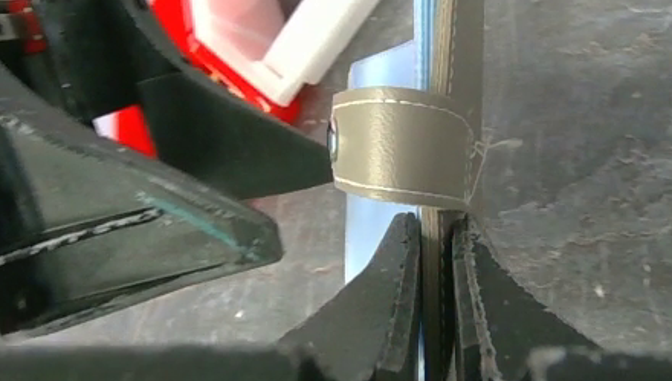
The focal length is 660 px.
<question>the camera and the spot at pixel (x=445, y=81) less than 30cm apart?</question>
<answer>Yes.</answer>
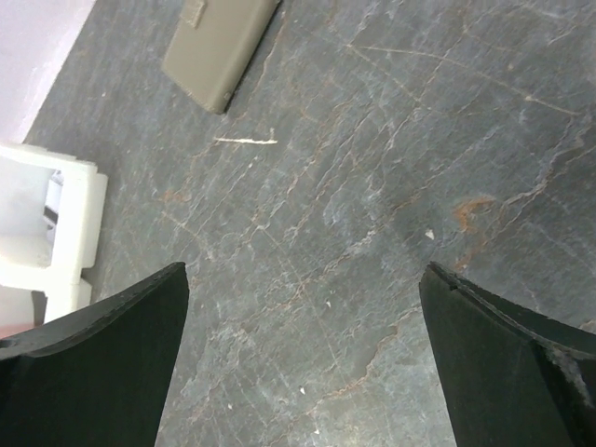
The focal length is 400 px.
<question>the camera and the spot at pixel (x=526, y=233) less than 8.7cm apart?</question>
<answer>No.</answer>
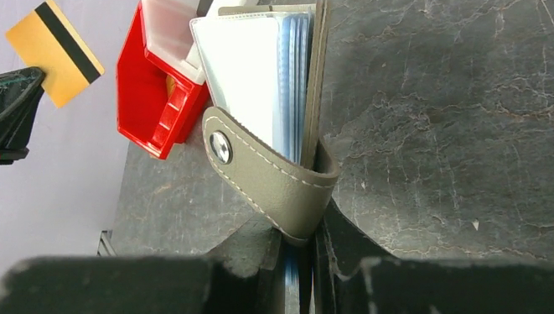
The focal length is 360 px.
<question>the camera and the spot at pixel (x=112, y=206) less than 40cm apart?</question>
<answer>No.</answer>
